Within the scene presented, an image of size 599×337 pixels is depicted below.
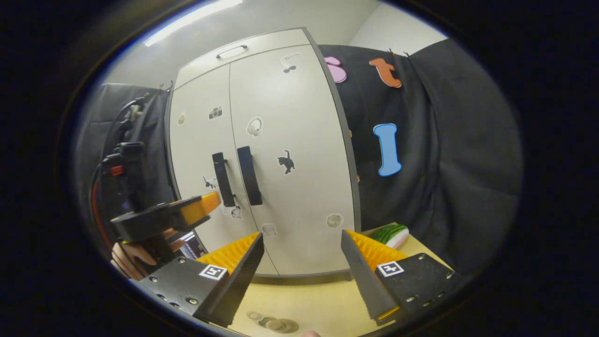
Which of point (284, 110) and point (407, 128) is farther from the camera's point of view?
point (407, 128)

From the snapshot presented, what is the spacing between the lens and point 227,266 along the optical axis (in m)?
0.078

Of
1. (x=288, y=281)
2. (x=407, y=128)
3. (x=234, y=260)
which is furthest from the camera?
(x=407, y=128)

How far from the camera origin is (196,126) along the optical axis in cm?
33.2

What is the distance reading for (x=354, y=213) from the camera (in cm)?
33.6

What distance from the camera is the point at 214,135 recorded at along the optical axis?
0.333 metres

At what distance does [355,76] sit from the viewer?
0.599 metres

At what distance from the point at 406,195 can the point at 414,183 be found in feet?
0.294

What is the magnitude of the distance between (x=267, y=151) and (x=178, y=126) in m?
0.333

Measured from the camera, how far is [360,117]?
62.7 cm

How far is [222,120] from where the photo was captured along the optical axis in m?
0.326

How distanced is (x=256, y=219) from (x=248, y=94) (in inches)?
14.43

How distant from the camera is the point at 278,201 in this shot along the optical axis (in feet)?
1.135

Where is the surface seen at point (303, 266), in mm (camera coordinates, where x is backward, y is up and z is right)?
(-375, -328, 12)

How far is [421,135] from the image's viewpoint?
1.957 ft

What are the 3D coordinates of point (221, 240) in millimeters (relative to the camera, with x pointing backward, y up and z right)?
(-377, -244, -249)

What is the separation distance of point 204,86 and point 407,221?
46.39 inches

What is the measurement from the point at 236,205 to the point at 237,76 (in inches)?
15.75

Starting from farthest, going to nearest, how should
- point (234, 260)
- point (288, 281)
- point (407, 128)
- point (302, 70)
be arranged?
point (407, 128), point (288, 281), point (302, 70), point (234, 260)

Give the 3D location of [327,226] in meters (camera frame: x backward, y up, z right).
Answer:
(-0.345, -0.153, 0.070)

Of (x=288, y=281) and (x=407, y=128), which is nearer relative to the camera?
(x=288, y=281)

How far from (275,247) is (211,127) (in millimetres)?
411

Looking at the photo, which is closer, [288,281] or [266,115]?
[266,115]
